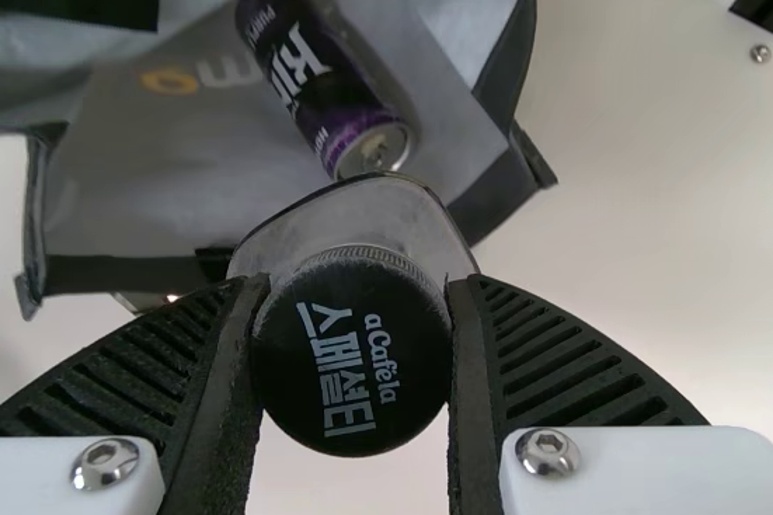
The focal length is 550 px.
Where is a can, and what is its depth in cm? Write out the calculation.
Location: (358, 135)
Edges: (285, 105), (354, 59)
Size in pixels = sqrt((354 - 285)**2 + (105 - 59)**2) = 83 px
Real size ~ 4.8 cm
Distance = focal length * real size / size in pixels = 550 * 4.8 / 83 = 31.8 cm
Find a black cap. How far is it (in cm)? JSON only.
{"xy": [351, 355], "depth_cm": 9.8}
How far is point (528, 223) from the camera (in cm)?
38.5
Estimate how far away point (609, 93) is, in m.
0.396
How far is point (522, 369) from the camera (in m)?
0.087
